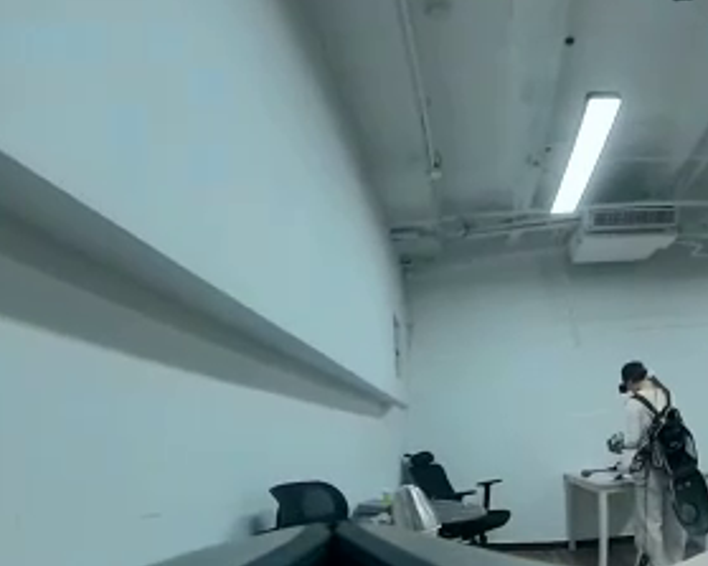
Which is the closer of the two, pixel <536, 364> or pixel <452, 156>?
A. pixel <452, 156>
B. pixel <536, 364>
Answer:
A
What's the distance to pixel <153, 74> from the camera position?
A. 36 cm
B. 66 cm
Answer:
B
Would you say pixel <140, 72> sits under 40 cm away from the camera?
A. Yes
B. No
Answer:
B
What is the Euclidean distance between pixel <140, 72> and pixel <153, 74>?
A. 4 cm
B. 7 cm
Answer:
A
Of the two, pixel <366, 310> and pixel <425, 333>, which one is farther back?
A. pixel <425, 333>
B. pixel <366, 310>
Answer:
A
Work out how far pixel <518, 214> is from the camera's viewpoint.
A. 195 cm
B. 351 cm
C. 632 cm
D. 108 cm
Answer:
B
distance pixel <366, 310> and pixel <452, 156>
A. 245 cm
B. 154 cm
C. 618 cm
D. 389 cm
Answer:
B
